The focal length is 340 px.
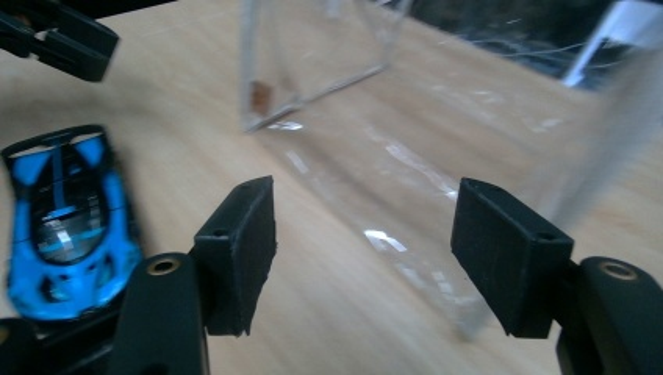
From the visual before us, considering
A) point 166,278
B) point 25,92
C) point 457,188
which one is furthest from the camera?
point 25,92

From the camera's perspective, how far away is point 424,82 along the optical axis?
398 mm

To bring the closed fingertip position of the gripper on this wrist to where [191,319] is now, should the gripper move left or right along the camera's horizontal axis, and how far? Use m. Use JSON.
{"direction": "left", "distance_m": 0.032}

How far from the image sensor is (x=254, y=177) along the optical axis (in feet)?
0.92

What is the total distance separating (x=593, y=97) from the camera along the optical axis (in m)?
0.40

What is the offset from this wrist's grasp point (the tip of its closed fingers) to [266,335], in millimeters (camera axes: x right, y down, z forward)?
(-46, 80, 86)

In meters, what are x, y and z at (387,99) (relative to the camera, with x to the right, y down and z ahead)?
(0.061, -0.096, 0.370)

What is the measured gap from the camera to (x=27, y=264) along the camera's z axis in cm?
19.4

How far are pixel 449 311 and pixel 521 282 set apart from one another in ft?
0.51

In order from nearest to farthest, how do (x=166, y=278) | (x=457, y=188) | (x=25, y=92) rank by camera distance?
(x=166, y=278) < (x=457, y=188) < (x=25, y=92)

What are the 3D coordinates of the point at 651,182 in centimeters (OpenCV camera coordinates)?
(29.1, -0.5, 30.7)

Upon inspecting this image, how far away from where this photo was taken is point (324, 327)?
0.20m

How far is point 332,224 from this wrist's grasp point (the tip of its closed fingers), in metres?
0.14

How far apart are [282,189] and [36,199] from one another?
16.1cm

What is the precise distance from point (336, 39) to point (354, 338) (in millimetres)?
386

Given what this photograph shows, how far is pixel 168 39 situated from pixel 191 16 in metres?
0.08

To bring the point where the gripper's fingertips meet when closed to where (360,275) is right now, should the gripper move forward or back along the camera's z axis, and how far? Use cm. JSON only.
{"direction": "forward", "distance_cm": 11.5}

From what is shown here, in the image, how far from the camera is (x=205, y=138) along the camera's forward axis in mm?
310

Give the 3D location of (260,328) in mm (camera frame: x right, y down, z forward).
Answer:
(-42, 84, 200)

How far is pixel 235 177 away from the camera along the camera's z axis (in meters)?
0.28

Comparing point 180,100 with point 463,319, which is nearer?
point 463,319

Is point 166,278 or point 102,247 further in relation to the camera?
point 102,247

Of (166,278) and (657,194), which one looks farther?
(657,194)

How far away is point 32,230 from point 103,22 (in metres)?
0.37

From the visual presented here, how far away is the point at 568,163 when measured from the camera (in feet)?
1.04

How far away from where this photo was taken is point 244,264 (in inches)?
2.99

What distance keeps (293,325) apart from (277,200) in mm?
98
